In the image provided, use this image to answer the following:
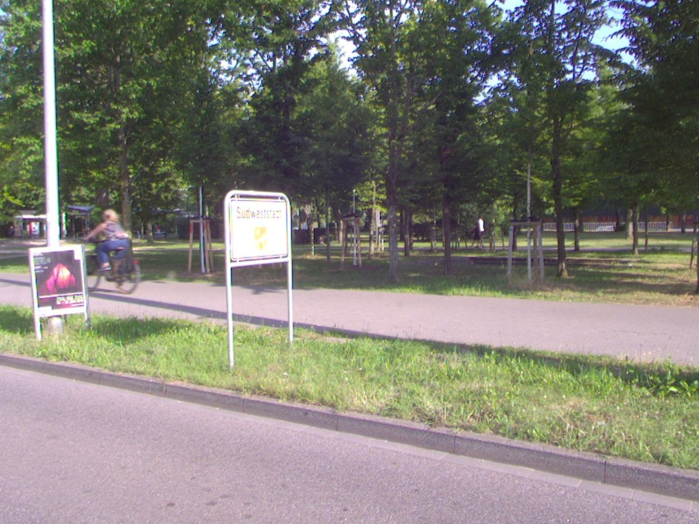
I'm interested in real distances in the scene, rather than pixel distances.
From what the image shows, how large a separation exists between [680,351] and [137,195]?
17.7 metres

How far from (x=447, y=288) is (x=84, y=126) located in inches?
511

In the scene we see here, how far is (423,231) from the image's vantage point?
47738mm

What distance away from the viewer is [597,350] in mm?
6439

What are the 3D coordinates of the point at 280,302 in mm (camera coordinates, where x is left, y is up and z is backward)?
(1185, -663, -10477)

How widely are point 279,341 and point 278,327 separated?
103 centimetres

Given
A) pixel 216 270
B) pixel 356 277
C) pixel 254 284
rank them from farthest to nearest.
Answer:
pixel 216 270 > pixel 356 277 > pixel 254 284

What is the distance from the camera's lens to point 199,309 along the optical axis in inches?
397

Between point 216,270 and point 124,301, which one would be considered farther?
point 216,270

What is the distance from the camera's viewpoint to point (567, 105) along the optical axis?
459 inches

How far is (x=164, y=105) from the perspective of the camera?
18196 millimetres

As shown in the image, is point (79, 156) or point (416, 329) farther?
point (79, 156)

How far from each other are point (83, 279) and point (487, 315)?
5.62 metres

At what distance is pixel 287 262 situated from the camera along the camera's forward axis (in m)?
6.75

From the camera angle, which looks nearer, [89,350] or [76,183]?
[89,350]

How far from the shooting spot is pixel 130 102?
616 inches

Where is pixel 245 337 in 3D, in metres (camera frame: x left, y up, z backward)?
(1.28, -0.89, -7.54)

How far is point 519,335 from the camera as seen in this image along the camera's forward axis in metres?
7.27

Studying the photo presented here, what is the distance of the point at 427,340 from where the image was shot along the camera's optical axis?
7023mm

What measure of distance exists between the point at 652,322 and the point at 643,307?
1350mm

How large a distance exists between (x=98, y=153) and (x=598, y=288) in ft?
53.4

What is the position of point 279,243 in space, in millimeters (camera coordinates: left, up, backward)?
(771, 194, -6737)

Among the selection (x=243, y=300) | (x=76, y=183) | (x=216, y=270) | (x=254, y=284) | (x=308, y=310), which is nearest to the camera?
(x=308, y=310)
